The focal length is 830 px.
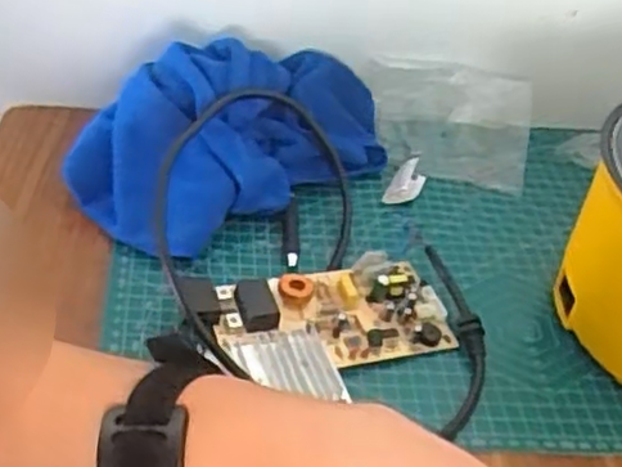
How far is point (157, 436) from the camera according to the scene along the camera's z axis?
12.43 inches

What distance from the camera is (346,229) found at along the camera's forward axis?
600 mm

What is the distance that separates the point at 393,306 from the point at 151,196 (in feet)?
0.587

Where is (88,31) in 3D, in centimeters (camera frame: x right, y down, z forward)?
(-18.4, -16.6, 65.3)

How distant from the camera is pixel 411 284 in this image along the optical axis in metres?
0.553

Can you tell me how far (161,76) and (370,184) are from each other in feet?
0.594

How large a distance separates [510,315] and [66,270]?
29.4cm

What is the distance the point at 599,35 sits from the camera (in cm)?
66.4

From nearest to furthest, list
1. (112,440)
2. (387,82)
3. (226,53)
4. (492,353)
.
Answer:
(112,440) < (492,353) < (226,53) < (387,82)

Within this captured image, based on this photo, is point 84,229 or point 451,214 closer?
point 84,229

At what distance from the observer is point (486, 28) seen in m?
0.650

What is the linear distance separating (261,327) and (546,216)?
256mm

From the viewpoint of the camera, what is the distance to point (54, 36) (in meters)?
0.653

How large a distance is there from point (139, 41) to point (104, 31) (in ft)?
0.101

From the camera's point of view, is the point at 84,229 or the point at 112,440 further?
the point at 84,229

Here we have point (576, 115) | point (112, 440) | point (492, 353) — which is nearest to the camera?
point (112, 440)

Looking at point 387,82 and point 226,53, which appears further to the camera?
point 387,82

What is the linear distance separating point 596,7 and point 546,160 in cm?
12.5

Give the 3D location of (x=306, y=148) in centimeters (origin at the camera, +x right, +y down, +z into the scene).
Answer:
(-0.5, -6.4, 61.5)

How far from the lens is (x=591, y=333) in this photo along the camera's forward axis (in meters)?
0.537

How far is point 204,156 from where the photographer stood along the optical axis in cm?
56.5

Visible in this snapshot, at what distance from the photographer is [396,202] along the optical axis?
2.045 feet

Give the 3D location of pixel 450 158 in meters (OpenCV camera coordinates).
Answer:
(0.106, -0.060, 0.659)
